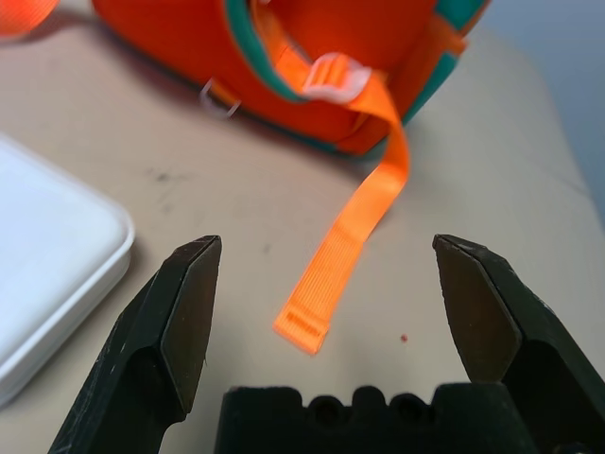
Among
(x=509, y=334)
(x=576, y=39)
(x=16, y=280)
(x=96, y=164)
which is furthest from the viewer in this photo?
(x=576, y=39)

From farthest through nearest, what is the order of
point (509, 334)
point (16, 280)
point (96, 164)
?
point (96, 164) → point (16, 280) → point (509, 334)

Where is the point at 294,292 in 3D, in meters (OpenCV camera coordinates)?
(0.000, 0.036, 0.204)

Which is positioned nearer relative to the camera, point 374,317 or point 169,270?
point 169,270

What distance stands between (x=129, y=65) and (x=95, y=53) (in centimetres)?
2.1

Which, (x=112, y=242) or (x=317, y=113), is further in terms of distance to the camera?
(x=317, y=113)

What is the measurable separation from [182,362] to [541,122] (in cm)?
75.7

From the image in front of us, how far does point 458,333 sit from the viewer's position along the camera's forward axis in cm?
10.6

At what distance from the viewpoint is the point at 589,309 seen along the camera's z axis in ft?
1.102

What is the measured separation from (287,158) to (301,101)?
0.046 m

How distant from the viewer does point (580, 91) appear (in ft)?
3.865

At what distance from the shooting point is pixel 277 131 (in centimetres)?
29.1

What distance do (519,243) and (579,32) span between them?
3.500ft

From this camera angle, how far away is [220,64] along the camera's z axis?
24.1cm

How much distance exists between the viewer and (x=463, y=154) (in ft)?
1.372

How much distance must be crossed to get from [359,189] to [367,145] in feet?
0.144

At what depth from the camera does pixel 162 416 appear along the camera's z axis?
0.270 feet

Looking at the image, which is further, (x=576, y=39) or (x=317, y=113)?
(x=576, y=39)

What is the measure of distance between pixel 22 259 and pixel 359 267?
6.96 inches

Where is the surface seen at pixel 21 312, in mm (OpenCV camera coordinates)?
(-90, 29, 123)

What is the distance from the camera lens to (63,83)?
226mm

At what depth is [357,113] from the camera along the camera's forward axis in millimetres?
256

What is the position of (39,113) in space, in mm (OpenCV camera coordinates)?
(-140, -62, 205)
